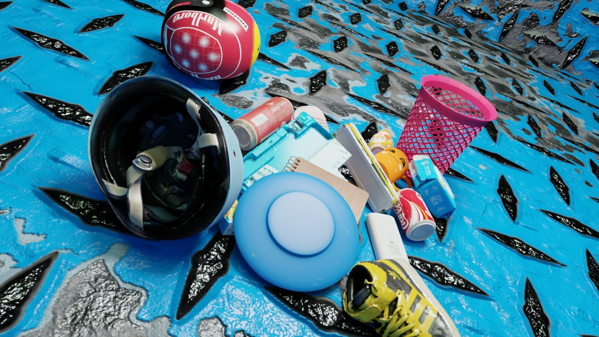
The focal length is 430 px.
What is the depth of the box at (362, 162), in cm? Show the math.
Opposite edges: (339, 127), (389, 209)
Real span across the view ≈ 20.9 cm
Span in the image = √((389 − 339)² + (209 − 127)²) = 96 px
Distance from the camera = focal length × real span / span in the image = 430 × 20.9 / 96 = 93.6 cm
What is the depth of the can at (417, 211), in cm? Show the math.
Opposite edges: (400, 189), (425, 239)
Real span across the view ≈ 11.7 cm
Span in the image = √((425 − 400)² + (239 − 189)²) = 56 px
Distance from the camera = focal length × real span / span in the image = 430 × 11.7 / 56 = 89.8 cm
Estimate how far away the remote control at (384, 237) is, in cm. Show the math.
Opposite edges: (368, 213), (408, 262)
Real span across the view ≈ 12.3 cm
Span in the image = √((408 − 368)² + (262 − 213)²) = 63 px
Distance from the camera = focal length × real span / span in the image = 430 × 12.3 / 63 = 84.0 cm
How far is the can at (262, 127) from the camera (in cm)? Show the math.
Opposite edges: (237, 138), (292, 105)
Real span across the view ≈ 13.5 cm
Span in the image = √((292 − 237)² + (138 − 105)²) = 64 px
Distance from the camera = focal length × real span / span in the image = 430 × 13.5 / 64 = 90.7 cm
